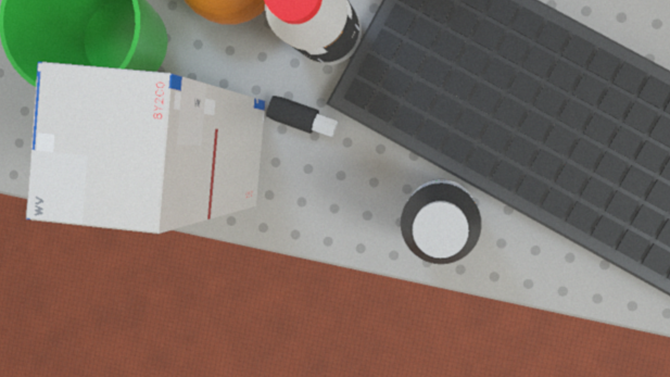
distance from the bottle at (441, 222) to the keyboard at (605, 149) ... 16 centimetres
the bottle at (441, 222) vs the cup at (78, 16) closest ... the bottle
direct distance the plug at (300, 116)–the cup at (78, 16) ... 17 centimetres
which nearer the keyboard at (605, 149) vs the spot at (302, 291) ... the keyboard at (605, 149)
the plug at (300, 116) depth from viewpoint ... 55 centimetres
